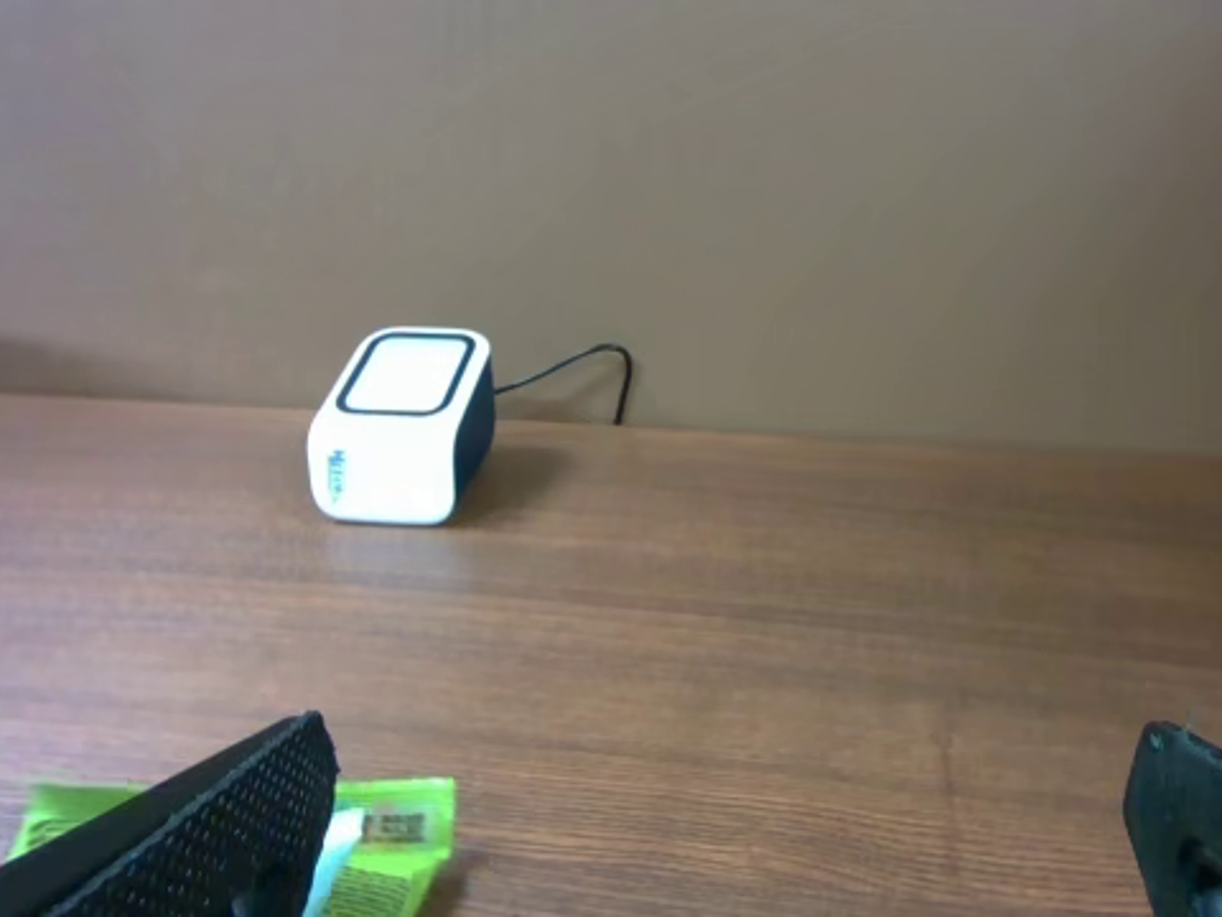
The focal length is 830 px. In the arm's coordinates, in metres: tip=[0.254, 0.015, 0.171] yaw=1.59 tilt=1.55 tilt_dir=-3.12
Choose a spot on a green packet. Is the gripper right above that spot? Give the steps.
Green packet: pixel (408, 839)
Where the gripper would land: below the image
Offset right in the image: about -0.109 m
Offset up in the image: about 0.131 m
Image right, in the arm's axes = (cos(yaw), sin(yaw)) = (cos(1.59), sin(1.59)) = (-0.019, 1.000)
Image up, in the arm's axes = (-sin(yaw), cos(yaw)) = (-1.000, -0.019)
Move = offset right * image right + offset up * image up = -0.109 * (-0.019, 1.000) + 0.131 * (-1.000, -0.019) = (-0.129, -0.111) m
New position = tip + move = (0.254, 0.015) + (-0.129, -0.111) = (0.125, -0.096) m
Distance to move = sqrt((-0.129)^2 + (-0.111)^2) = 0.170 m
Lined up (within 0.02 m)? 0.170 >= 0.02, so no
